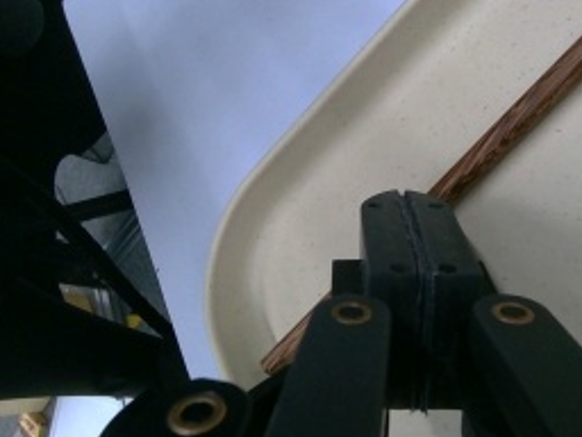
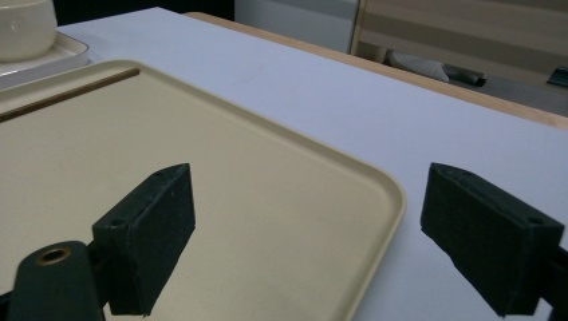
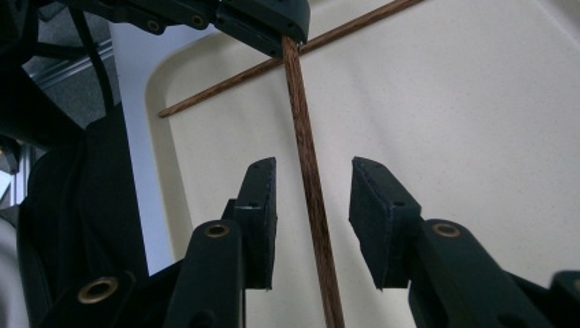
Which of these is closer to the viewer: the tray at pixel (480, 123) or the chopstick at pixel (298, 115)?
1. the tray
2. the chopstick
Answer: 2. the chopstick
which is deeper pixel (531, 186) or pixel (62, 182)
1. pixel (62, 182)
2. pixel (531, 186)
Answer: 1. pixel (62, 182)
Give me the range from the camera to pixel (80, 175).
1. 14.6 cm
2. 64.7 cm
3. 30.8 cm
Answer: 3. 30.8 cm
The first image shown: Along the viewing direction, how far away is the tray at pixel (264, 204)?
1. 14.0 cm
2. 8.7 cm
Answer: 1. 14.0 cm
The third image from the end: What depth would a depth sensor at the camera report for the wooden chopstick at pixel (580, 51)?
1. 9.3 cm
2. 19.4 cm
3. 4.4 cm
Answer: 1. 9.3 cm
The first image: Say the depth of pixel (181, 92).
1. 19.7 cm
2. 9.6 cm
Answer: 1. 19.7 cm
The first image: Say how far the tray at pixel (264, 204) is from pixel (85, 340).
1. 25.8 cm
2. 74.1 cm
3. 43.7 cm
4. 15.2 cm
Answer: 1. 25.8 cm
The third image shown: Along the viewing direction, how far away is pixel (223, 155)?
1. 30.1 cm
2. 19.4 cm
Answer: 2. 19.4 cm
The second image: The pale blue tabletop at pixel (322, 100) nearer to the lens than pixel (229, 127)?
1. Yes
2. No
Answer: 2. No
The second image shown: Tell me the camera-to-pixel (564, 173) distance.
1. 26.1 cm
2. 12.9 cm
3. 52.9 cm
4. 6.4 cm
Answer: 1. 26.1 cm
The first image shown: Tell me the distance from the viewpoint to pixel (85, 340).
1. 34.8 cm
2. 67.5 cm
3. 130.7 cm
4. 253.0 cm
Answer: 1. 34.8 cm
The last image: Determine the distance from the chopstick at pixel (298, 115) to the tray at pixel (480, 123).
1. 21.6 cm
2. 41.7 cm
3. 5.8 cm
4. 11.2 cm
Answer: 4. 11.2 cm
